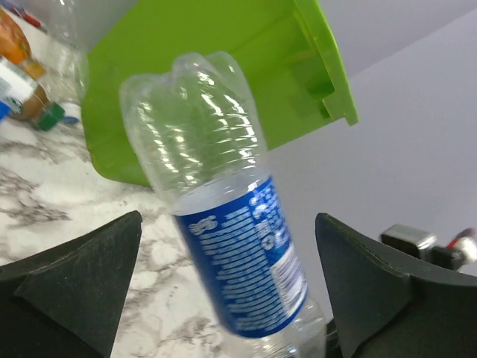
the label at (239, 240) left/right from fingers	Right: 0.6 cm
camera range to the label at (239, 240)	14.0 cm
